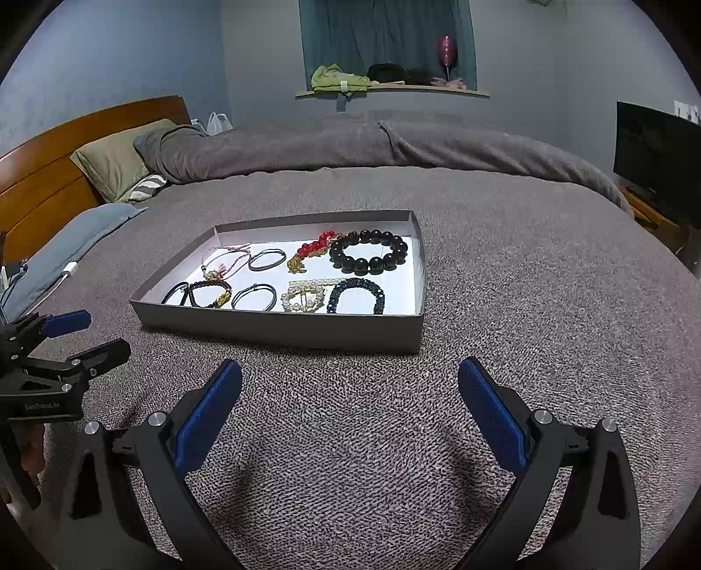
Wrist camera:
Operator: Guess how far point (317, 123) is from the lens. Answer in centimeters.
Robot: 106.0 centimeters
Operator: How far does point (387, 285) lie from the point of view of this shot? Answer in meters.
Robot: 0.250 meters
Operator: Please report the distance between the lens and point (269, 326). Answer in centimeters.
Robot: 18.9 centimeters
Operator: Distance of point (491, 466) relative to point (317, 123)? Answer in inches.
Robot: 50.8 inches
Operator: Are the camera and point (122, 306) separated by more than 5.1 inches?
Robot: yes
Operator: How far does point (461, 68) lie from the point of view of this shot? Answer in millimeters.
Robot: 1653 millimeters
